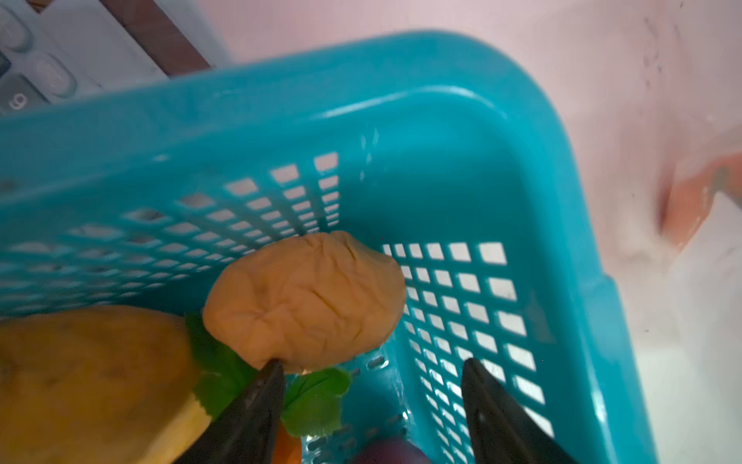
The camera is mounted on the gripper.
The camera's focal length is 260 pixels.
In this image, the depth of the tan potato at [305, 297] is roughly 0.092 m.
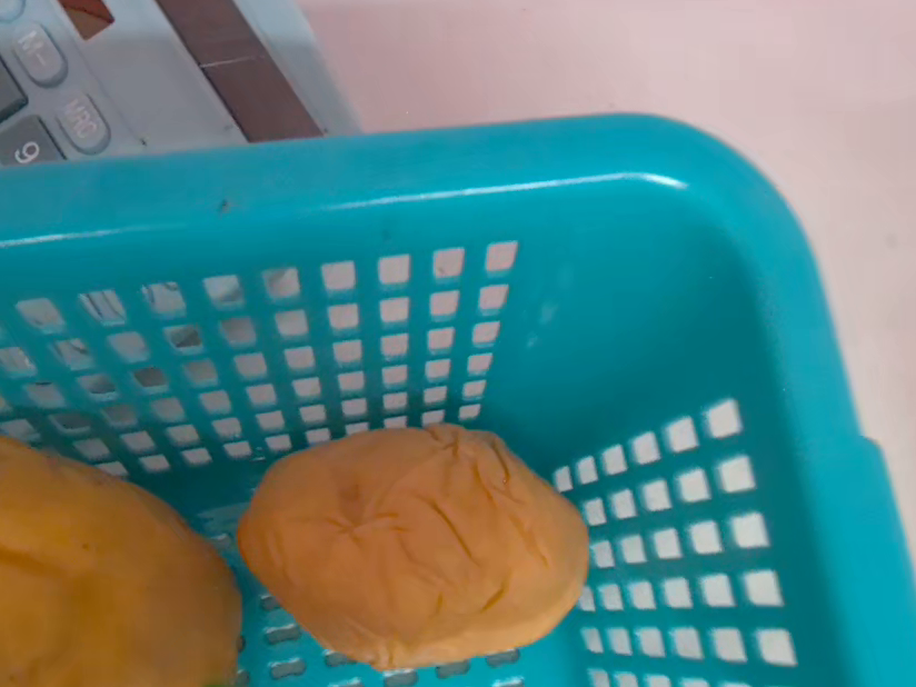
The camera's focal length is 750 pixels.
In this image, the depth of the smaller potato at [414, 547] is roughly 0.163 m.
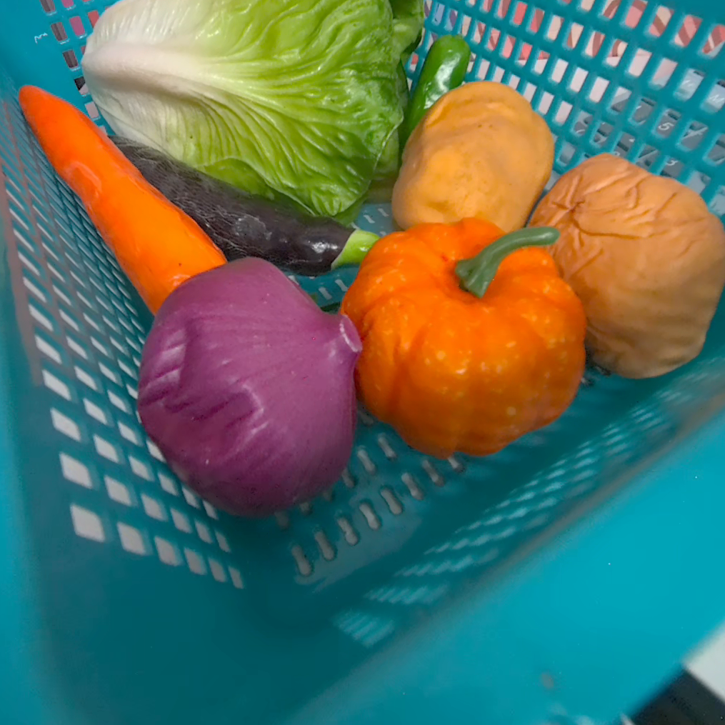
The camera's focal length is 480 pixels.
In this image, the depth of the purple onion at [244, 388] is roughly 0.129 m.
